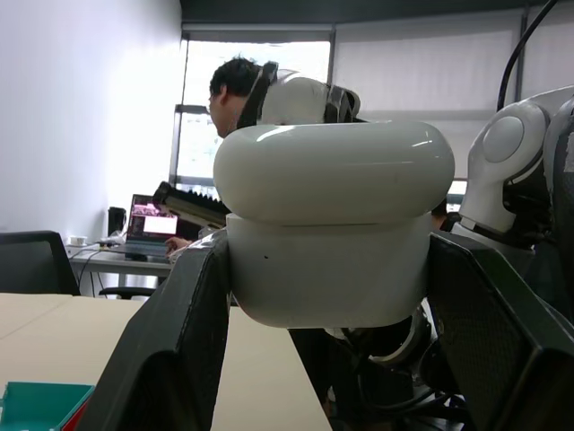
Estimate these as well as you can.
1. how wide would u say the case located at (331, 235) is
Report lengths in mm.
Approximately 52 millimeters.
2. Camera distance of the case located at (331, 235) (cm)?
Approximately 8.6 centimeters.
